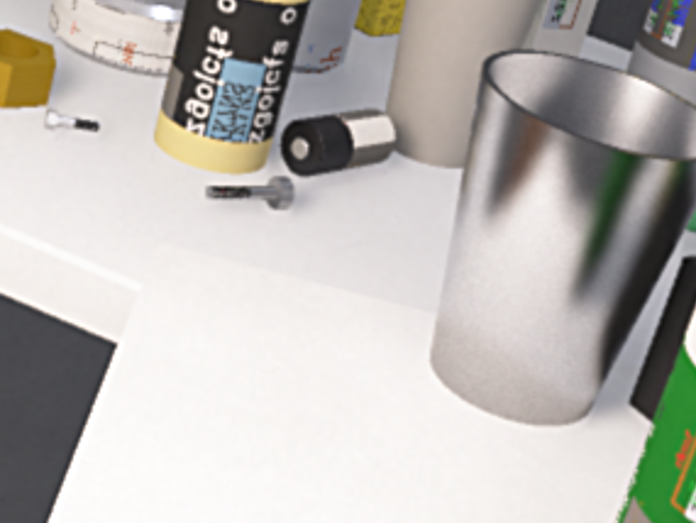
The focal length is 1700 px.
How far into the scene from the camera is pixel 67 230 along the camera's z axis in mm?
657

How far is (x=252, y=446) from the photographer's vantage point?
55.2 cm

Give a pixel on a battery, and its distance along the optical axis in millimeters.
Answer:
(338,142), 755 millimeters

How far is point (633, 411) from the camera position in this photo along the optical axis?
2.095 ft

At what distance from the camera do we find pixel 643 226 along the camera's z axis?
1.859ft

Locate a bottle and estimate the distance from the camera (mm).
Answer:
(242,20), 711 mm

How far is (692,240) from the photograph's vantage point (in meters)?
0.817

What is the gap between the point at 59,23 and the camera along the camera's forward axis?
823mm
